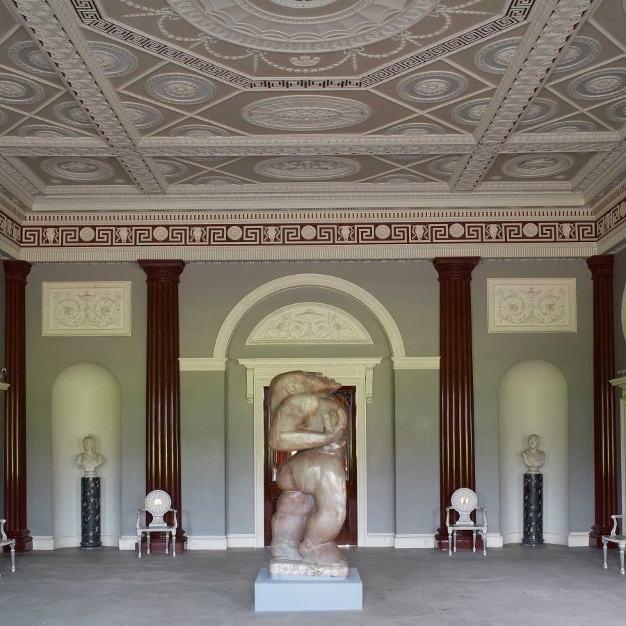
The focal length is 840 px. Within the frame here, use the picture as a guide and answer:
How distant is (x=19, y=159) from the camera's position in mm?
10750

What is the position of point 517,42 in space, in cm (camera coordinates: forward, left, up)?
(747, -182, 241)

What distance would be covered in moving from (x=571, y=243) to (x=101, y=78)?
743cm

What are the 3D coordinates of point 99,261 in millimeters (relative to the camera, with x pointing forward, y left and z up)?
(12602, 3216, 779)

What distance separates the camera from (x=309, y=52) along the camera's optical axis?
7.63 meters

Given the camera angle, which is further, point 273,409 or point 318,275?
point 318,275

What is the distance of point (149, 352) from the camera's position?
12438 mm

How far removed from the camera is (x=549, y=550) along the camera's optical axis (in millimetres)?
11992

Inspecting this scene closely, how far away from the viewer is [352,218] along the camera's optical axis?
41.2 ft

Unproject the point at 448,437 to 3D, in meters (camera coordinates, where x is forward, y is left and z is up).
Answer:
(12.31, -2.00, -1.82)

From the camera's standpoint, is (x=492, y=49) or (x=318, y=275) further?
(x=318, y=275)

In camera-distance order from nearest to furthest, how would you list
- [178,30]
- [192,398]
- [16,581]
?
1. [178,30]
2. [16,581]
3. [192,398]

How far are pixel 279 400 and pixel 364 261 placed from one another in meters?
4.68

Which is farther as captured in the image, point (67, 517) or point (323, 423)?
point (67, 517)

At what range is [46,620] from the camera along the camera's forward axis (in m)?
8.05

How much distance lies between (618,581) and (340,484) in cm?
379

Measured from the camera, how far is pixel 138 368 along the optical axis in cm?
1261

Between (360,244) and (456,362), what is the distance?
2266mm

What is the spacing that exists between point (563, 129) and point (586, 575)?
5304mm

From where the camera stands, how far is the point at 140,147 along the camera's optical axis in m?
10.2

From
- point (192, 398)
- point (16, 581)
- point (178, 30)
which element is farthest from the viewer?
point (192, 398)

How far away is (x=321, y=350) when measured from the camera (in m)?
12.8

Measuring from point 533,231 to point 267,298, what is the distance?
4120 millimetres
